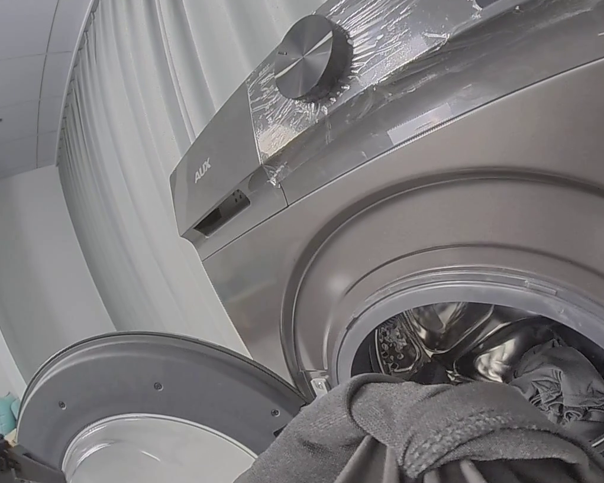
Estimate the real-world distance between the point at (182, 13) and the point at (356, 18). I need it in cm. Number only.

141.0

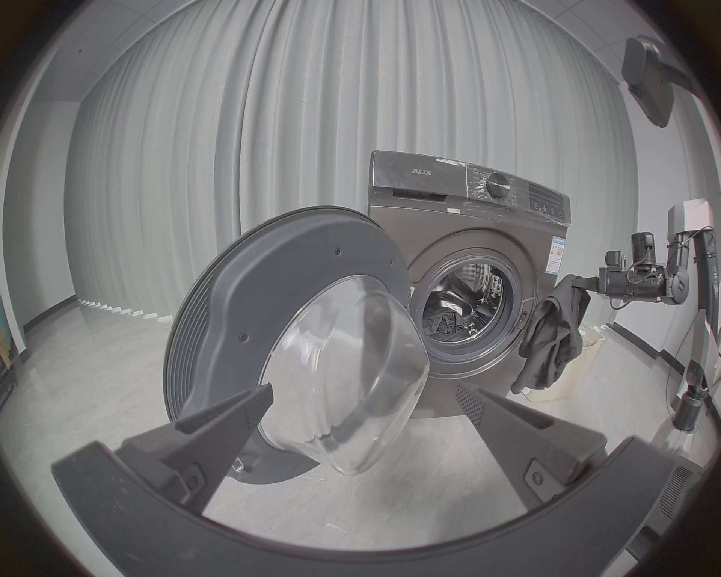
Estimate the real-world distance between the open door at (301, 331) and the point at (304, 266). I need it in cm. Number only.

6.7

